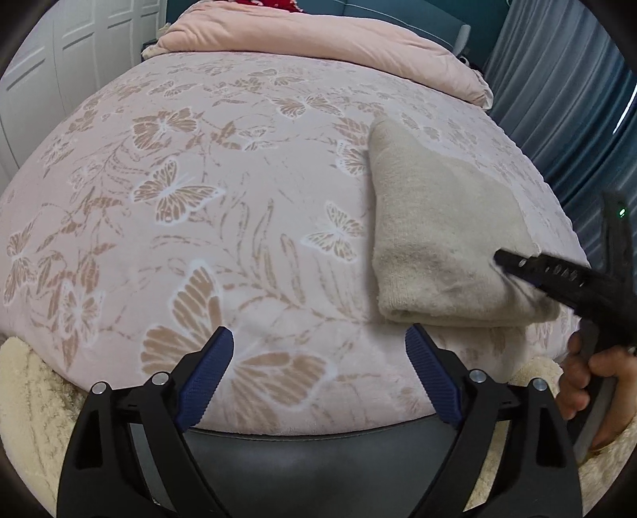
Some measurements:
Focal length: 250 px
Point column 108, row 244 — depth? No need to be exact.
7 in
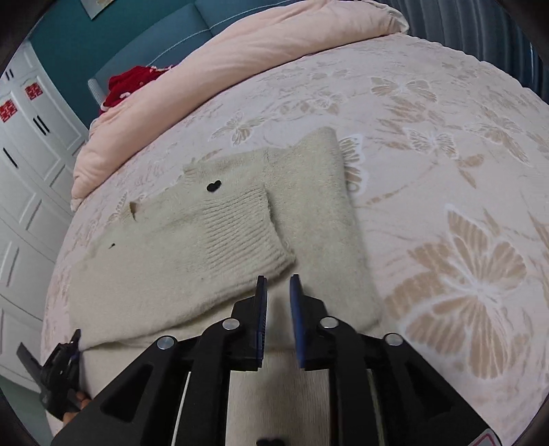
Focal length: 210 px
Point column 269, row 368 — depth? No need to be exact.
5 in
